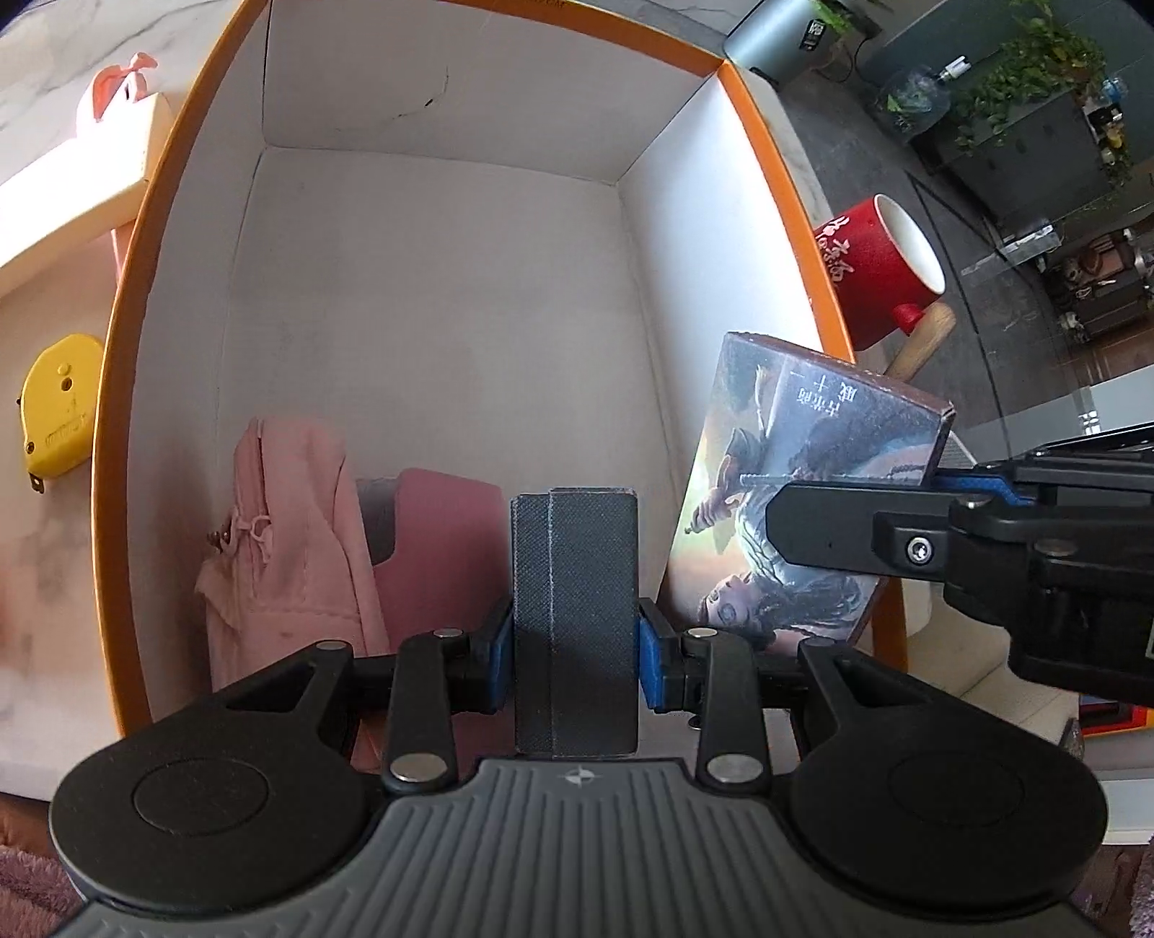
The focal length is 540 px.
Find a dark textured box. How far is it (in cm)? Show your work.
Pixel: (578, 578)
Edge pixels: (513, 624), (639, 623)
Span in the image = √((639 − 513)² + (624 − 623)²) = 126 px
True span ≈ 3.2 cm
Distance = focal length × true span / span in the image = 540 × 3.2 / 126 = 13.7 cm
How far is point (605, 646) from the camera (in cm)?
13.1
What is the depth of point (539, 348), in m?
0.235
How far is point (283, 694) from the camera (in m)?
0.076
